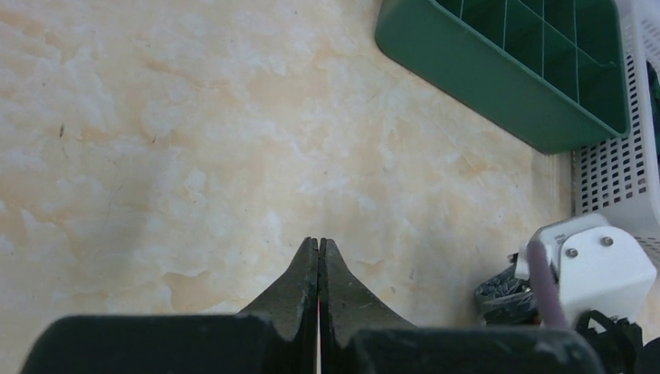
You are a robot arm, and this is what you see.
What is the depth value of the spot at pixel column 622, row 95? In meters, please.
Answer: 0.461 meters
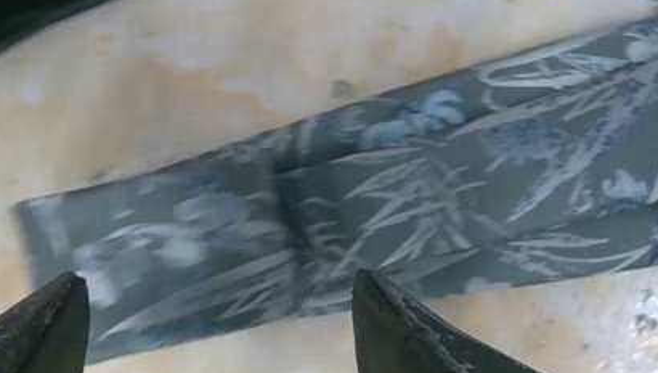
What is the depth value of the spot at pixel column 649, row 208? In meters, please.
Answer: 0.183 meters
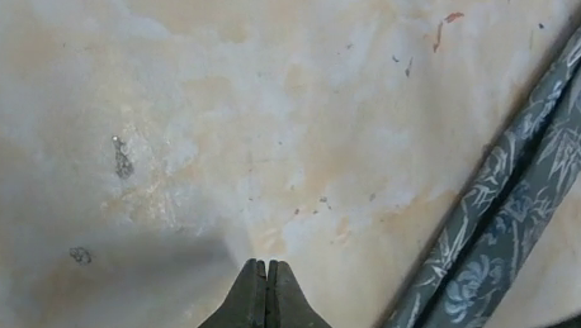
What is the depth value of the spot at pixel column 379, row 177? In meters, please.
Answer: 0.191 meters
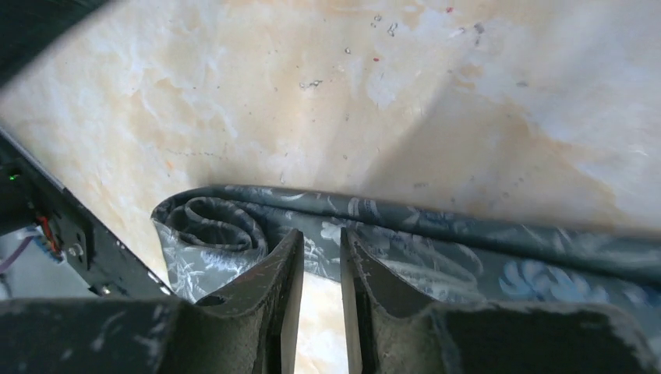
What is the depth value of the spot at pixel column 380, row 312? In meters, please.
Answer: 0.061 meters
